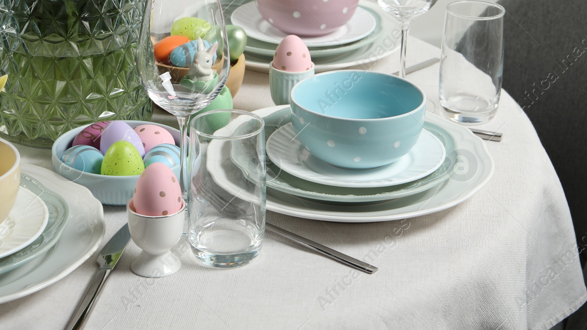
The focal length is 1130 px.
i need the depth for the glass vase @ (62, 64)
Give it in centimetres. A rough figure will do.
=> around 115 cm
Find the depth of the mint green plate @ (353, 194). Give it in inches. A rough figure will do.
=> around 42 in
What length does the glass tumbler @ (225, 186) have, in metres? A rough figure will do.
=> around 0.14 m
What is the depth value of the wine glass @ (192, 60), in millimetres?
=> around 1007 mm
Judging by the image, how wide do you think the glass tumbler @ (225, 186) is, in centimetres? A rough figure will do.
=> around 7 cm
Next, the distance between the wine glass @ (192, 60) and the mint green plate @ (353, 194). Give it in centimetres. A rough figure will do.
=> around 20 cm
